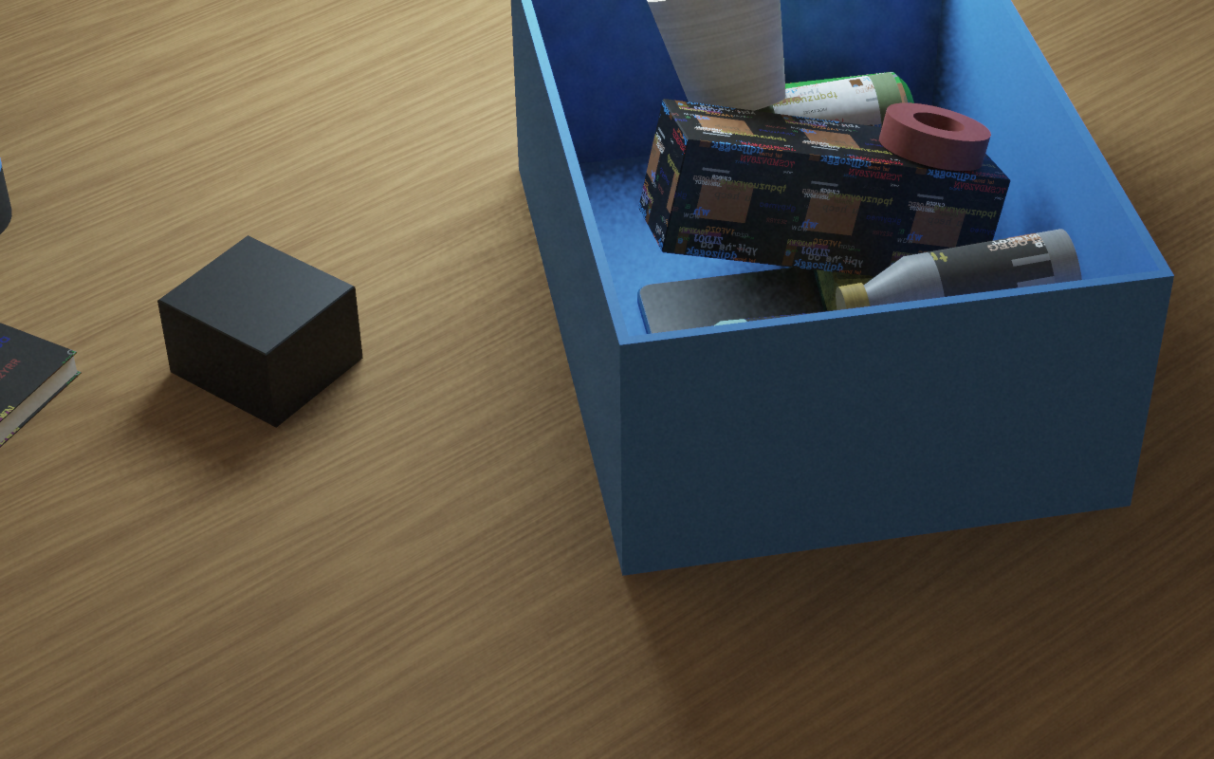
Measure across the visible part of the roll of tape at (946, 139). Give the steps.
Real size ~ 6.3 cm
Edges: (883, 124), (985, 149)
Size in pixels = sqrt((985 - 883)**2 + (149 - 124)**2) = 105 px
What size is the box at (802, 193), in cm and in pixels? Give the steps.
Real size ~ 21.5 cm
Edges: (645, 173), (998, 219)
Size in pixels = sqrt((998 - 645)**2 + (219 - 173)**2) = 356 px
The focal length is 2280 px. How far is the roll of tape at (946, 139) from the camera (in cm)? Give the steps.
Distance from the camera = focal length * real size / size in pixels = 2280 * 6.3 / 105 = 136.8 cm
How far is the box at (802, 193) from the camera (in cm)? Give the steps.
Distance from the camera = focal length * real size / size in pixels = 2280 * 21.5 / 356 = 137.7 cm
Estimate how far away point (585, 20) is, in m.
1.510
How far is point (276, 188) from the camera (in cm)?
157.2
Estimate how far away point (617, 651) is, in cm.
124.4
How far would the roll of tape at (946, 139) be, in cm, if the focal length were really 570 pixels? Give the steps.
Distance from the camera = focal length * real size / size in pixels = 570 * 6.3 / 105 = 34.2 cm
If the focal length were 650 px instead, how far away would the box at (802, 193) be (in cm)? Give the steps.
Distance from the camera = focal length * real size / size in pixels = 650 * 21.5 / 356 = 39.3 cm
